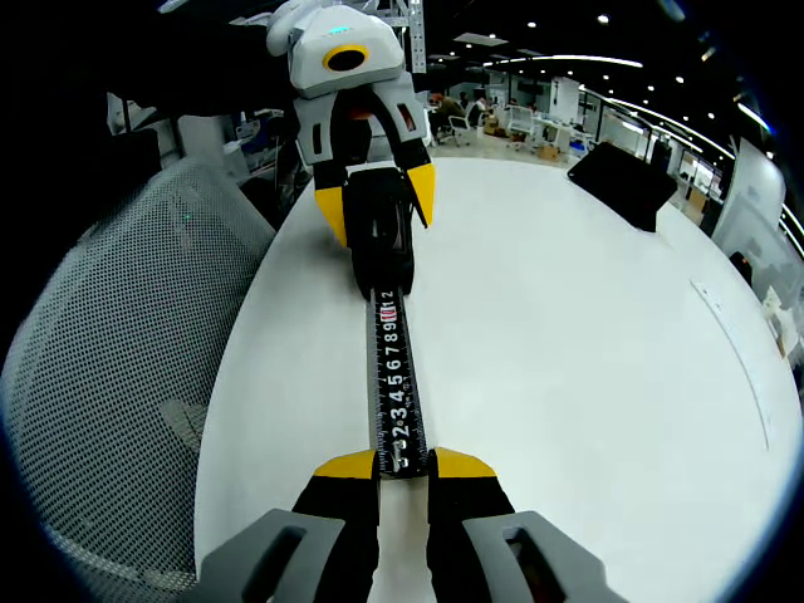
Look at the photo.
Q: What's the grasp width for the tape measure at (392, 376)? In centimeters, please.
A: Maybe 2.6 cm.
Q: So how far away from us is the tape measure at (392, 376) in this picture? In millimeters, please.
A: It's 147 mm away.
